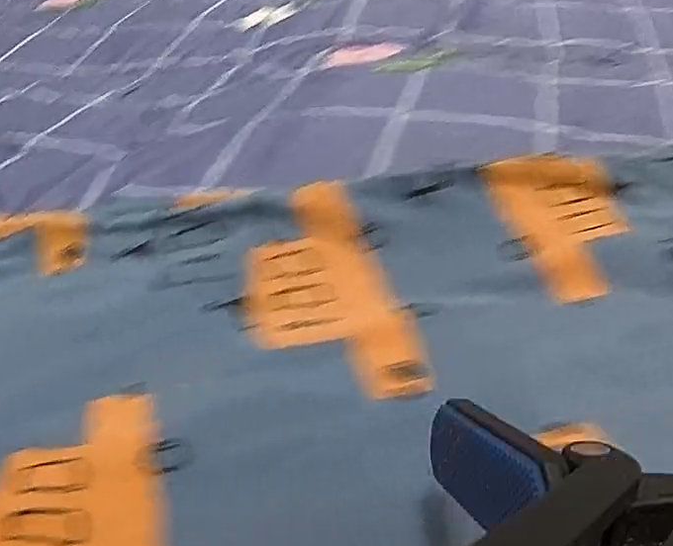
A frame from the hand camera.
Q: how far behind the spot at (432, 291), depth-wise, is the spot at (104, 37) (meters)? Number only.
A: 0.284
Q: What's the distance to the spot at (464, 111) from the camera position (meters)? Number only.
A: 0.337
Q: Please tell me the depth of the spot at (407, 46) as seen from the camera. Measure in meters. Number only.
A: 0.419
Q: Give me the depth of the spot at (183, 194). Measure in meters. Number only.
A: 0.295
Q: How far into the scene is the spot at (206, 390), counting from the camera (meters)? Number only.
A: 0.206
Q: In this picture, how far from the camera is the spot at (335, 76) (meters)? Number only.
A: 0.385
Q: The spot at (407, 46) is how far from the spot at (104, 37) (meters)? Number only.
A: 0.248
